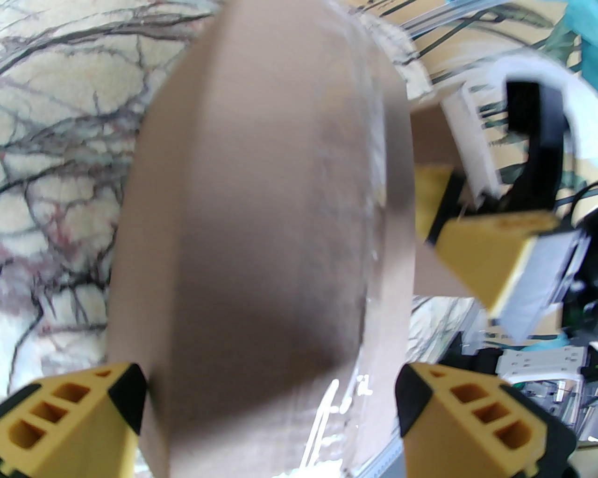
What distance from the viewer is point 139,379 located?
88 mm

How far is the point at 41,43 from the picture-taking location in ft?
0.582

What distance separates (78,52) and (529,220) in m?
0.342

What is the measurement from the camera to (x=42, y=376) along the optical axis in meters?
0.167

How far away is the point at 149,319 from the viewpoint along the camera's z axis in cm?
9.9

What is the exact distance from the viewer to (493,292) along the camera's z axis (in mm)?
93

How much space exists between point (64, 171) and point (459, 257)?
25.9 cm

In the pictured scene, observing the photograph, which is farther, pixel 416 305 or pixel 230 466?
pixel 416 305

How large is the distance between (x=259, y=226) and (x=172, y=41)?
264mm

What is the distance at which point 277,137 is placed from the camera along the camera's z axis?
0.105m

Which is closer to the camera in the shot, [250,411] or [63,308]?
[250,411]

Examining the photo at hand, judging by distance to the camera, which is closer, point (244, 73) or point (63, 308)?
point (244, 73)

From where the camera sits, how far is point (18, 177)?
0.571ft

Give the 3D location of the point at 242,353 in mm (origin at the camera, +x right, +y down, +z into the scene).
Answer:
(-9, 39, 92)

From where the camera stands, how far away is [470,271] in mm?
101

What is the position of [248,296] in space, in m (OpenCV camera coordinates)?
(-0.007, 0.021, 0.095)

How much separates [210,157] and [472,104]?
332 mm
